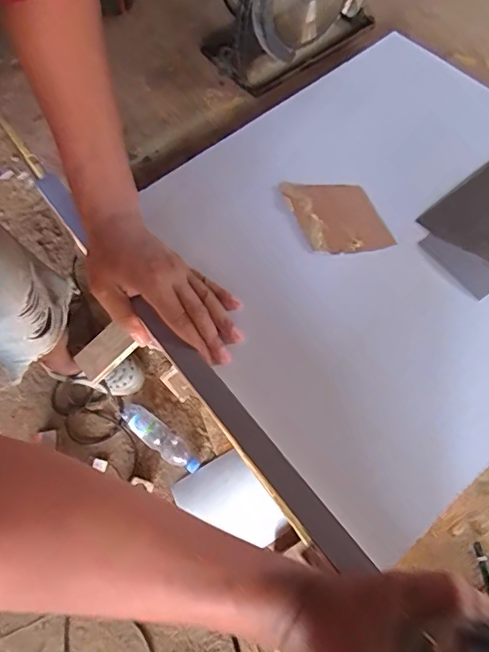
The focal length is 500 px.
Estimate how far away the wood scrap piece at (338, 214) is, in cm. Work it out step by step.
Edge pixels: (279, 185), (396, 243)
Physical span ≈ 14.9 cm
Apparent span = sqrt((396 - 279)^2 + (243 - 185)^2) = 131 px
Distance = focal length * physical span / apparent span = 500 * 14.9 / 131 = 56.9 cm
